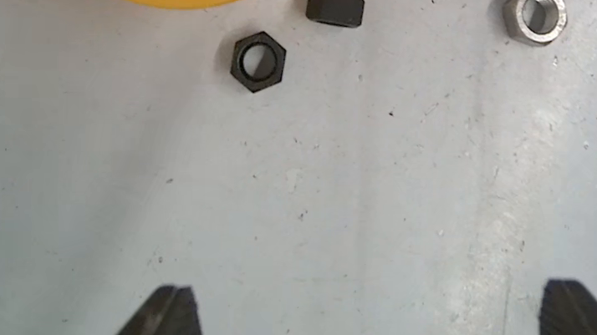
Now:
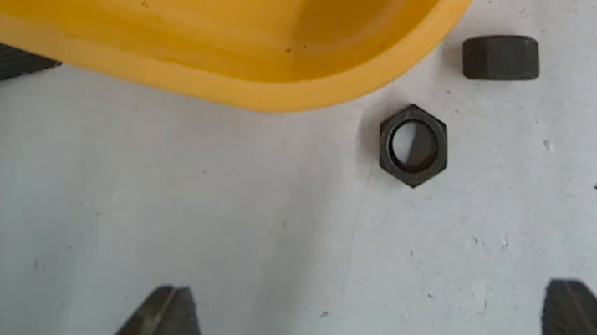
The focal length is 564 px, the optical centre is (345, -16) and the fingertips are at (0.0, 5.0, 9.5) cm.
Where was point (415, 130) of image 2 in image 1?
[263, 52]
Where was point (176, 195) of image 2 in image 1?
[61, 75]
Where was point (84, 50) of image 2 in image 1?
out of view
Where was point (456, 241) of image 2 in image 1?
[281, 139]
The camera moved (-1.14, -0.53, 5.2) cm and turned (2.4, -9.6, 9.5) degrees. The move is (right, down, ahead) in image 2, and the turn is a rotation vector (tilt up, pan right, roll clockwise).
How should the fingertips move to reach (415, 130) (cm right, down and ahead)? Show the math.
Match in image 1: (263, 52)
Lens distortion: small, but non-square pixels can throw off triangulation
Depth by eye: about 17.6 cm
Right of the camera: about 2.2 cm
Down from the camera: about 4.3 cm
Offset = (right, down, depth) - fingertips = (2.2, 4.3, 17.6) - (0.0, 5.0, 9.5) = (2.2, -0.7, 8.1) cm
Would the fingertips close on that exact spot? no
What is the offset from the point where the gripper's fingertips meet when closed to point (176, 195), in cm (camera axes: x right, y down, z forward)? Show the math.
Match in image 1: (61, 75)
Lens distortion: small, but non-square pixels can throw off triangulation
Depth by eye: about 17.7 cm
Right of the camera: about -5.3 cm
Down from the camera: about 6.2 cm
Offset = (right, down, depth) - fingertips = (-5.3, 6.2, 17.7) - (0.0, 5.0, 9.5) = (-5.3, 1.2, 8.2) cm
Would the fingertips close on that exact spot? no
